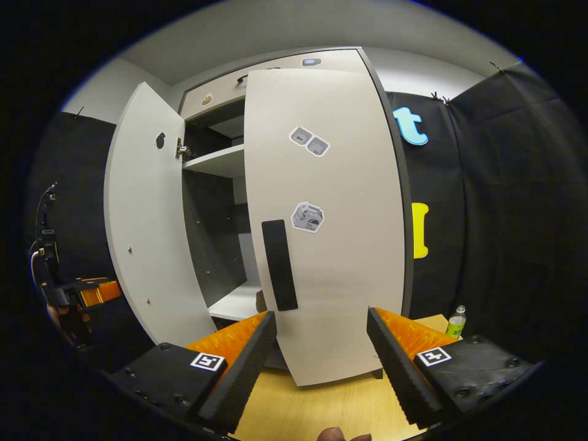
How far is the white shoe cabinet near (320, 214) from where the picture was taken? [millimetres] Answer: 318 mm
How far does pixel (329, 291) lie from the point of view of this shot? [millimetres] Answer: 323 mm
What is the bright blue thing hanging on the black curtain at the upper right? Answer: It is a blue cutout shaped like a lowercase letter t.
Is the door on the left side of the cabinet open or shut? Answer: Wide open
Tell me the distance from the camera to the shelf near (231, 303). [millimetres] Answer: 513 mm
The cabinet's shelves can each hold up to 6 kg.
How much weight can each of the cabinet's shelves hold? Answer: Up to 6 kg
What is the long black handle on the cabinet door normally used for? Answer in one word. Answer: Opening
